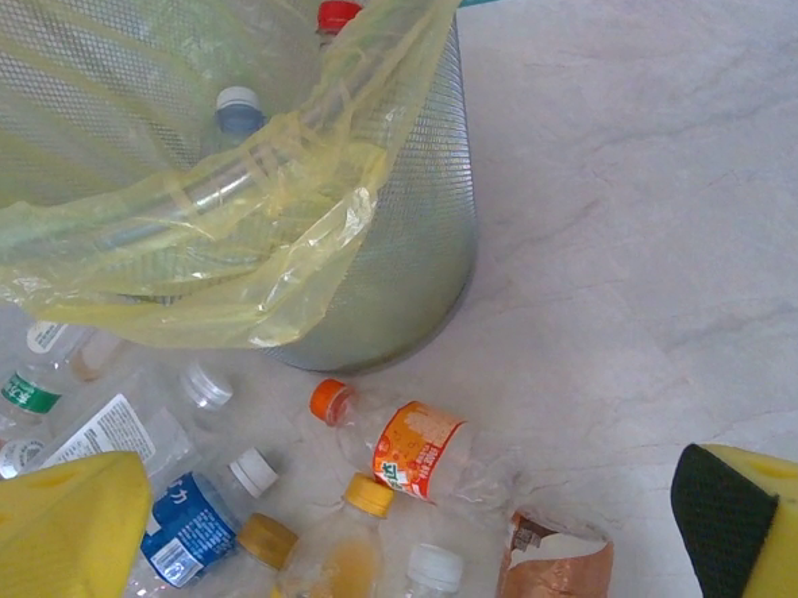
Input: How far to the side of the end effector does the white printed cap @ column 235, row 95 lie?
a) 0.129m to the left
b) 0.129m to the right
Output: a
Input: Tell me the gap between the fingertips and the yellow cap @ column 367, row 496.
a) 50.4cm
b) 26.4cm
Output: b
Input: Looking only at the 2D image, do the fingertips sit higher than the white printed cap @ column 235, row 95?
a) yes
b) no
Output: b
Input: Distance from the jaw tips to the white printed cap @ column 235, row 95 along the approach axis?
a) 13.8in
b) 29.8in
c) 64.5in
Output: a
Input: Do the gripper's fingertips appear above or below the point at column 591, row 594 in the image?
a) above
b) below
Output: a
